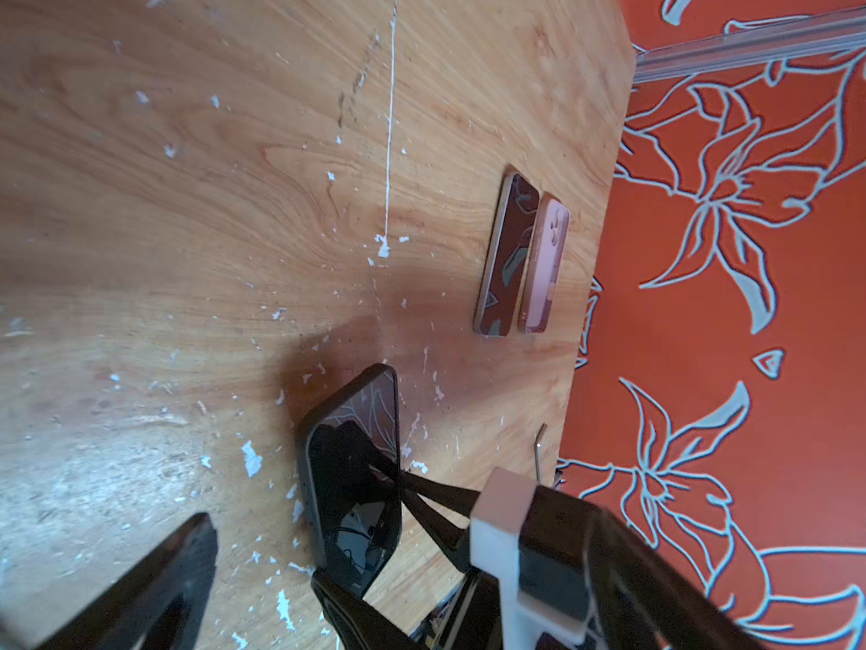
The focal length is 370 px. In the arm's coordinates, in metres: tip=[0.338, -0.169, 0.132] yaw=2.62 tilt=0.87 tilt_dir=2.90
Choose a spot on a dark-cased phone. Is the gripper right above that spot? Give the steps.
Dark-cased phone: pixel (353, 476)
Going straight down, the gripper lands at: (194, 392)
Offset right in the picture ≈ 0.069 m
Offset up in the picture ≈ -0.065 m
Picture right, in the arm's axes = (cos(yaw), sin(yaw)) = (cos(2.62), sin(2.62)) = (-0.867, 0.498)
Picture up, in the arm's axes = (-sin(yaw), cos(yaw)) = (-0.498, -0.867)
Move = offset right × picture right + offset up × picture up = 0.069 × (-0.867, 0.498) + (-0.065) × (-0.498, -0.867) = (-0.027, 0.091) m
Goal = tip + move = (0.338, -0.169) + (-0.027, 0.091) = (0.311, -0.078) m
Distance to move = √((-0.027)² + 0.091²) = 0.095 m
Lined up (within 0.02 m)? 0.095 ≥ 0.02, so no
